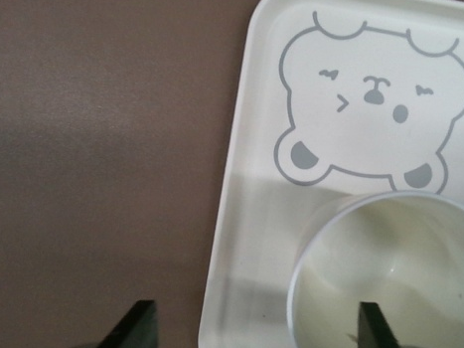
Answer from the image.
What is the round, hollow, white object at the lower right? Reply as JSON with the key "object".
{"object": "cup"}

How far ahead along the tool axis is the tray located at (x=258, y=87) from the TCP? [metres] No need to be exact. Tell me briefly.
The approach depth from the fingertips to the tray located at (x=258, y=87) is about 0.05 m.

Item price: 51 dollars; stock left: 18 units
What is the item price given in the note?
51 dollars

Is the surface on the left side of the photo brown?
Yes, the surface on the left is brown.

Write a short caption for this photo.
Tabletop scene from a gripper camera

